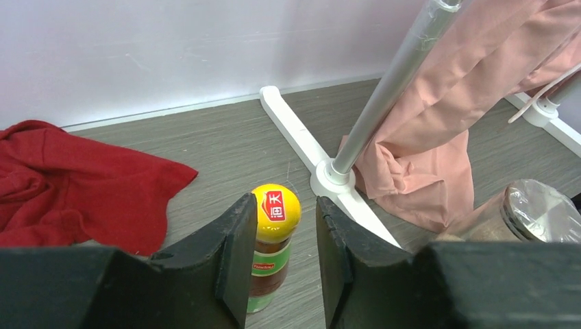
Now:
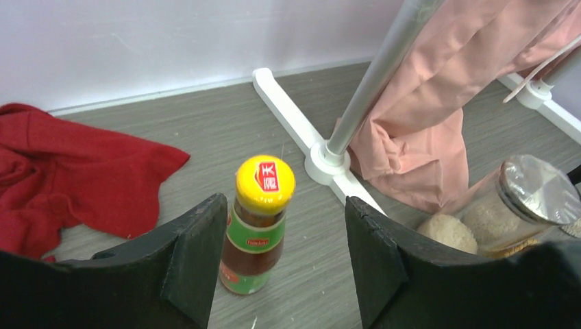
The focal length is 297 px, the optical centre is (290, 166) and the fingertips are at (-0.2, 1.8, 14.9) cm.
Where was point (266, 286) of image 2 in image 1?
[270, 305]
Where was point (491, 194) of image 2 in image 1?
[496, 217]
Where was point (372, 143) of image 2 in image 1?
[377, 164]
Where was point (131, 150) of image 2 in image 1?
[141, 167]
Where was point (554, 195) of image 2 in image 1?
[559, 221]
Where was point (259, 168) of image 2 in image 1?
[266, 197]
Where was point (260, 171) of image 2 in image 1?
[267, 200]
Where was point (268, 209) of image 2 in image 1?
[274, 237]
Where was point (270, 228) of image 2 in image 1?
[275, 254]
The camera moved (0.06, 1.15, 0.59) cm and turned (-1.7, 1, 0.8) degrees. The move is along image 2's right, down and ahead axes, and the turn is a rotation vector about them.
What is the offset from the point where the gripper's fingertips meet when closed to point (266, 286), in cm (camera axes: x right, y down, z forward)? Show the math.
In image 1: (270, 305)
Lens distortion: small
Corrected for the turn = (270, 305) rotated by (1.7, -1, -0.8) degrees = (267, 295)
Disparity in y = 295 - 286 = 9 px, too small to triangulate
Depth by eye: about 30.8 cm
Right of the camera = (x - centre x) * depth / focal length = (266 - 290) * 30.8 / 297 = -2.5 cm
Down from the camera = (y - centre y) * depth / focal length = (286 - 166) * 30.8 / 297 = 12.4 cm
Offset = (right, down, depth) - fingertips = (-2.5, 12.4, 30.8) - (-0.2, 1.8, 14.9) = (-2.3, 10.6, 15.9) cm
Would closing now pinch that exact spot? no
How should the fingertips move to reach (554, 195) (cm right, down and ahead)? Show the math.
In image 1: (559, 221)
Lens distortion: small
Corrected for the turn = (559, 221) rotated by (1.7, -1, -0.8) degrees = (549, 208)
Disparity in y = 208 - 195 = 13 px
Pixels from centre = 208 - 166 = 42 px
Depth = (focal length * move down - pixels from centre * move ahead) / disparity = (297 * 1.15 - 42 * 0.59) / 13 = (341.55 - 24.78) / 13 = 316.77 / 13 = 24.4 cm
Right of the camera: about 22.0 cm
Down from the camera: about 2.4 cm
Offset = (right, down, depth) - fingertips = (22.0, 2.4, 24.4) - (-0.2, 1.8, 14.9) = (22.2, 0.6, 9.5) cm
Would closing now pinch that exact spot? no
